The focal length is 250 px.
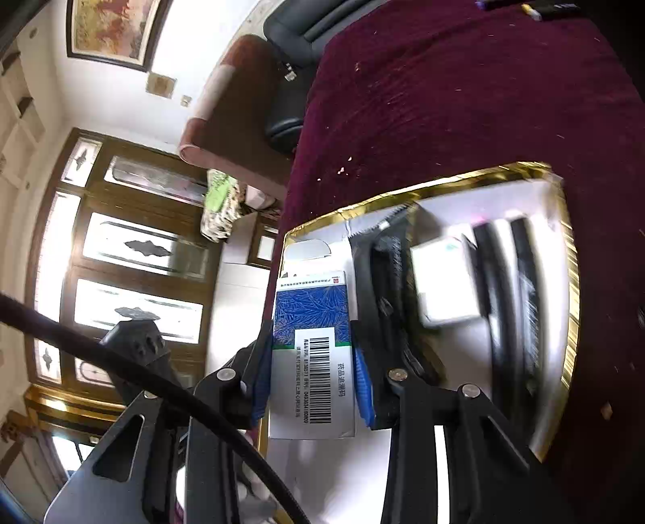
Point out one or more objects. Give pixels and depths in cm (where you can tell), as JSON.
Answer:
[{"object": "black comb", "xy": [387, 290], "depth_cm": 14.0}, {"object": "white tray", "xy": [566, 282]}, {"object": "blue-and-white carton", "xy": [312, 351], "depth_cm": 10.2}]

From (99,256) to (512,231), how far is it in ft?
10.221

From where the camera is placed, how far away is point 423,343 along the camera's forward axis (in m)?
0.124

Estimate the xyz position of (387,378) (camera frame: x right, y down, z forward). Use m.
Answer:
(0.027, 0.039, 0.076)

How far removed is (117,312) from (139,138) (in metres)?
2.055

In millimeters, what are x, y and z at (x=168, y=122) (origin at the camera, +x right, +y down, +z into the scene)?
(-1506, -1519, 2010)

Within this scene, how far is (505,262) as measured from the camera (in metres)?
0.104

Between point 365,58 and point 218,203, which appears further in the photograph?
point 218,203

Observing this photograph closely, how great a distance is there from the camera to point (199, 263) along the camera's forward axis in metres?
2.757

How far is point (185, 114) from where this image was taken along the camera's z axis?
191.5 centimetres

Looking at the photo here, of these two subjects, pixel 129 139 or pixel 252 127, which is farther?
pixel 129 139

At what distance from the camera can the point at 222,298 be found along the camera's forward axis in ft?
8.468

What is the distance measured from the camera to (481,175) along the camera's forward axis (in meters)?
0.103

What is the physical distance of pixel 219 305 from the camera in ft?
8.634

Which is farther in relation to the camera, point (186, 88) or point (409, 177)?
point (186, 88)

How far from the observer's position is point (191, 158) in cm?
104.1

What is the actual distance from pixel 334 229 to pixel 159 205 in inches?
117.03

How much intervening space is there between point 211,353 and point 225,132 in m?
2.419
